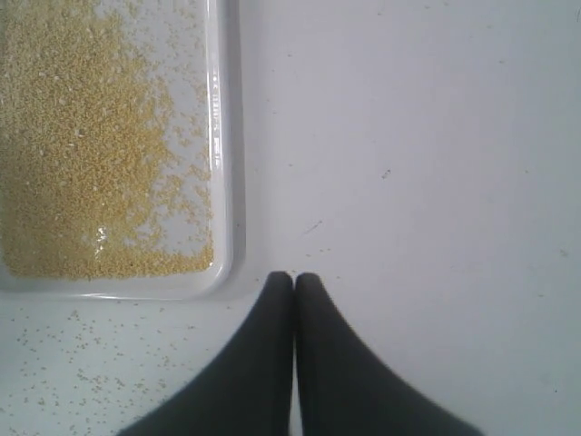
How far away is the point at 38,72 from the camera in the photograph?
1.080ft

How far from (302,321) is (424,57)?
0.252 meters

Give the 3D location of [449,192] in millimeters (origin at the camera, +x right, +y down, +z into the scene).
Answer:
(105, -5, 296)

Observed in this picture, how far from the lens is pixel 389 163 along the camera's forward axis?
0.988 feet

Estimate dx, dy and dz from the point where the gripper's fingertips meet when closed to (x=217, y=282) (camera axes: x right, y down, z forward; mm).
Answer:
(-49, 24, 187)

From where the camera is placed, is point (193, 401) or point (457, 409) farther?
point (457, 409)

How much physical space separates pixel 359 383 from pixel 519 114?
27.3cm

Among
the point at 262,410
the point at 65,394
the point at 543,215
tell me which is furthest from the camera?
the point at 65,394

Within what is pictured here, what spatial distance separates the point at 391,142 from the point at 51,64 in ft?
0.821

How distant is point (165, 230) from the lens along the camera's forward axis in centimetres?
31.7

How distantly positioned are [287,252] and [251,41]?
5.92 inches

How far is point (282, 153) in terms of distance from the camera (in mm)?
311

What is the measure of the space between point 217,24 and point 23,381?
294mm

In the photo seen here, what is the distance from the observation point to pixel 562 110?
0.948 ft

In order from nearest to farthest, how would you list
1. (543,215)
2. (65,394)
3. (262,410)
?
(262,410) → (543,215) → (65,394)

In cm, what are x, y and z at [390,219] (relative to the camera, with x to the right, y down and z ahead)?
(6.8, 1.3, 30.0)

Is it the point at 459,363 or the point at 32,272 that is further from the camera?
the point at 32,272

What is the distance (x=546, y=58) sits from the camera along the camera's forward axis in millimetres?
291

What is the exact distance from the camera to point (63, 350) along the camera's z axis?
0.326 meters

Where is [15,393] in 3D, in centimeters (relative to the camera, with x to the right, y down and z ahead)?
(-20.1, 14.2, 33.0)

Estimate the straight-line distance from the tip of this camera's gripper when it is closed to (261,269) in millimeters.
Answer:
191

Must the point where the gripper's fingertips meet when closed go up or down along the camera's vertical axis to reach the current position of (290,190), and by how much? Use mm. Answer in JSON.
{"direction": "up", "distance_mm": 39}

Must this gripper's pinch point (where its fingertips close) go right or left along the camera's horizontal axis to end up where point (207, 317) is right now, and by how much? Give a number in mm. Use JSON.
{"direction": "left", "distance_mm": 57}

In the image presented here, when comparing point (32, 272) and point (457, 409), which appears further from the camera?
point (32, 272)

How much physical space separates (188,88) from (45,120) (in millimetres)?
108

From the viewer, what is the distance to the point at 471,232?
294 mm

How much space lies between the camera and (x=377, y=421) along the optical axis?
6.1cm
